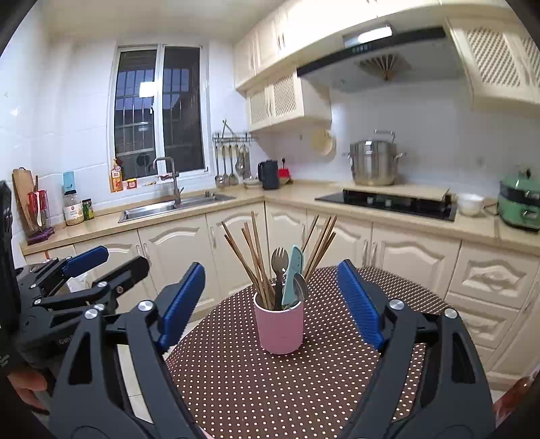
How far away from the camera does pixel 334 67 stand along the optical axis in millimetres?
882

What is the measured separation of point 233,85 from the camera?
172.0 cm

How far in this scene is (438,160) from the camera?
0.894 metres

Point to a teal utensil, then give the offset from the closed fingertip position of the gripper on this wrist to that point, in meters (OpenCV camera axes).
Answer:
(293,273), offset (0.031, 0.056, 0.157)

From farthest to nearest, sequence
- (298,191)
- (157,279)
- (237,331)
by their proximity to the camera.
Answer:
(298,191) → (157,279) → (237,331)

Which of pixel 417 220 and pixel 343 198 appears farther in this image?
pixel 343 198

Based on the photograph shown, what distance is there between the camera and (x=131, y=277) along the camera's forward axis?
0.371 ft

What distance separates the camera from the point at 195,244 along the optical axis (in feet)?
3.825

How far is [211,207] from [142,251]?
0.485 metres

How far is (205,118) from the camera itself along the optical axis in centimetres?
166.8

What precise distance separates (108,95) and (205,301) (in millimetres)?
1778

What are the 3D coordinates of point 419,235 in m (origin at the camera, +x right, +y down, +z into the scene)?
(0.562, 0.103, 0.632)

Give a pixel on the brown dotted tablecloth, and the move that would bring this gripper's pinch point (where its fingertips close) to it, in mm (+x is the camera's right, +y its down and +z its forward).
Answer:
(253, 378), offset (-27, 229, 113)

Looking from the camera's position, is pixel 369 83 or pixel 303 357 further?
pixel 369 83

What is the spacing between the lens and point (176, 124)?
5.119 feet

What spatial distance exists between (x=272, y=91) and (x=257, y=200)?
909mm

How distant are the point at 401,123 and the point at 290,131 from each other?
1055 millimetres

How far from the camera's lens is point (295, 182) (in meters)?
1.932

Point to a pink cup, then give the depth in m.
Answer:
(279,327), 0.279 m

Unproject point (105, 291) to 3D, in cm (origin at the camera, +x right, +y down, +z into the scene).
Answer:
(-9.8, 4.9, 8.6)
